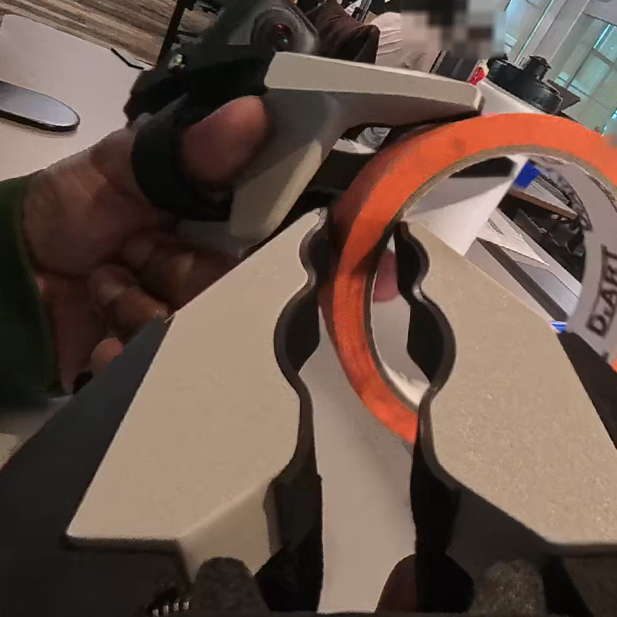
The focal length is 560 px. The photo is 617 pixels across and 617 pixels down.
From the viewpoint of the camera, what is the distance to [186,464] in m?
0.08

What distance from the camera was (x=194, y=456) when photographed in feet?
0.25

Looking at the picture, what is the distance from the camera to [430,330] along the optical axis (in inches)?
3.96

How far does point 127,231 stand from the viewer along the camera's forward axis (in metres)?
0.20

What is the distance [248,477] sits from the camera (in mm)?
73

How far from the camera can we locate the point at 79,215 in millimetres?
202

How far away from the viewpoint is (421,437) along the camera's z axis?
0.08 metres

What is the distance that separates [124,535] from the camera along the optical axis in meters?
0.07
